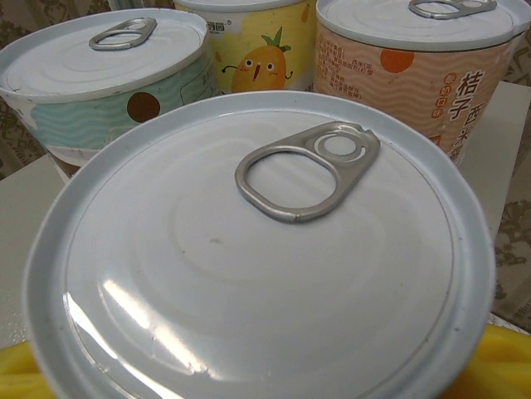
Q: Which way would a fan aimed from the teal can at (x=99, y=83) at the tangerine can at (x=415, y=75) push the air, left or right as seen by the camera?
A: right
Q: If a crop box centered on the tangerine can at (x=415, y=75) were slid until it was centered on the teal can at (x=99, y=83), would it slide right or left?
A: left
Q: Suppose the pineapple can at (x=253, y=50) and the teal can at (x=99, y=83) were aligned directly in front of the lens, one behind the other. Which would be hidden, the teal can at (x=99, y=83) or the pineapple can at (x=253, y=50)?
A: the pineapple can
